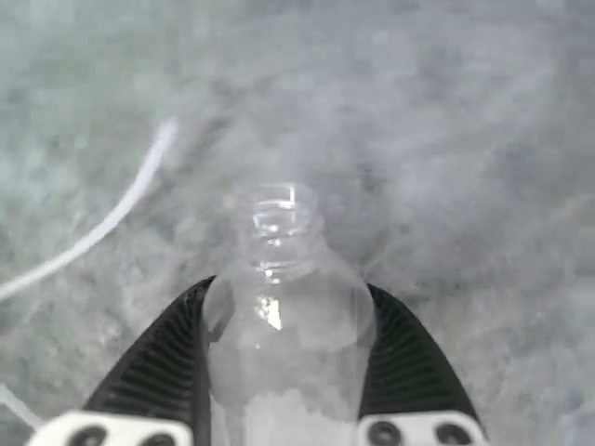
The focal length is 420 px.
The camera is separated from point (303, 285) by twelve centimetres.
The camera depth at point (92, 281) is thirteen centimetres.
From the lens, point (38, 95) is about eleven centimetres away.
Out of point (48, 71) and point (494, 388), closest to the camera is point (48, 71).
Looking through the camera, point (300, 178) is about twelve centimetres away.
The distance from the camera to point (335, 240) is twelve centimetres.
The distance from point (48, 71) to point (494, 388) is seventeen centimetres.
